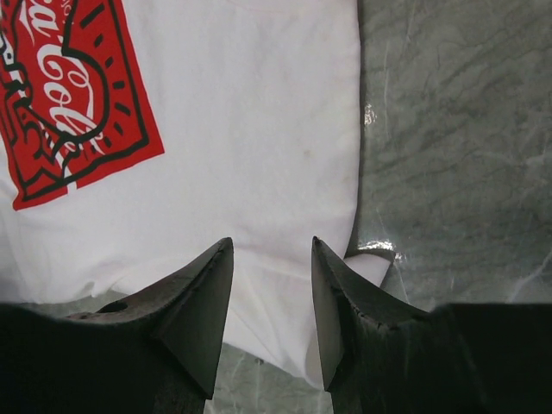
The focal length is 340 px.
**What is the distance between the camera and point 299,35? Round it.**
Close to 0.19 meters.

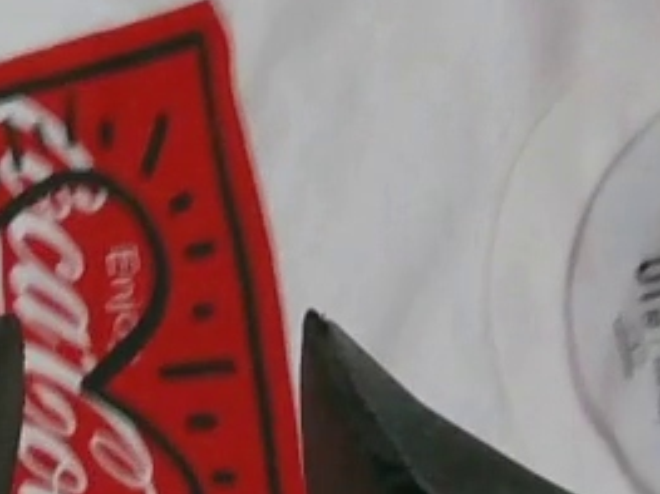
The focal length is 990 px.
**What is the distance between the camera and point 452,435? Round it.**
Close to 0.10 meters.

